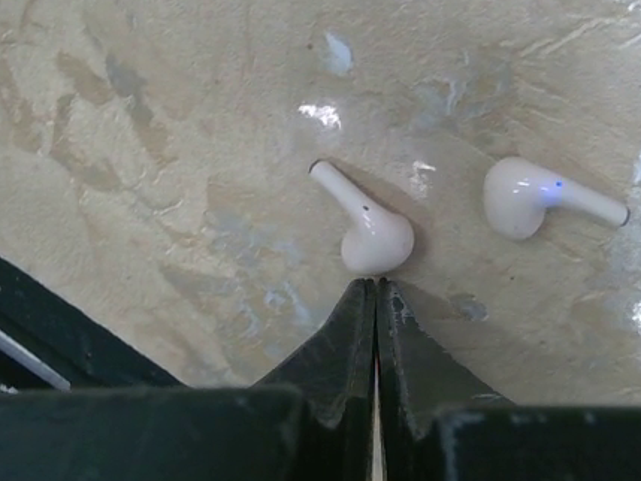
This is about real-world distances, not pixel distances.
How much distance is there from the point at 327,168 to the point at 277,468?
117mm

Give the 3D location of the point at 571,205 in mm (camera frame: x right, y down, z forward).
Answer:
(55, -8, 123)

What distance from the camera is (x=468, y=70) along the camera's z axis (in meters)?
0.129

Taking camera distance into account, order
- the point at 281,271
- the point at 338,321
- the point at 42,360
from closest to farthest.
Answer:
1. the point at 338,321
2. the point at 281,271
3. the point at 42,360

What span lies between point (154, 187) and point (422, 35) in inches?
3.31

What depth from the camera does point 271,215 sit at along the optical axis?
0.157 m

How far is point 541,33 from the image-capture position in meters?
0.121

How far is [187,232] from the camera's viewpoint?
0.168m

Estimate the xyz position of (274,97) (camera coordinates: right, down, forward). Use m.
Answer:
(-0.011, -0.036, 0.148)

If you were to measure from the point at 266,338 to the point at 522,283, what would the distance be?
72 millimetres

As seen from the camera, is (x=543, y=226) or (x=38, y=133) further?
(x=38, y=133)

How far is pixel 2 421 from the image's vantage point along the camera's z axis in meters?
0.035

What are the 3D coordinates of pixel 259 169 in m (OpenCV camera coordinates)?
(-0.016, -0.018, 0.155)

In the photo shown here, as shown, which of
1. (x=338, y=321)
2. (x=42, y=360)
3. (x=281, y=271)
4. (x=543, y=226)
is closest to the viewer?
(x=338, y=321)

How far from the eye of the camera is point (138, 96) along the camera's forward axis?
161 mm

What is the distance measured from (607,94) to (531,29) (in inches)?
0.86

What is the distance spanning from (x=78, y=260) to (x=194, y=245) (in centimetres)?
4.1

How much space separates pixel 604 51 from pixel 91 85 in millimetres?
131

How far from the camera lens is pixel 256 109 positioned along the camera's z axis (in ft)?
0.493

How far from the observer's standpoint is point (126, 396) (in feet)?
0.116

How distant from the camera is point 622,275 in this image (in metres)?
0.129

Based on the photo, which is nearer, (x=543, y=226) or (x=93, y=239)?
(x=543, y=226)

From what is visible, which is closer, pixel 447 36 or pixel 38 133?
pixel 447 36
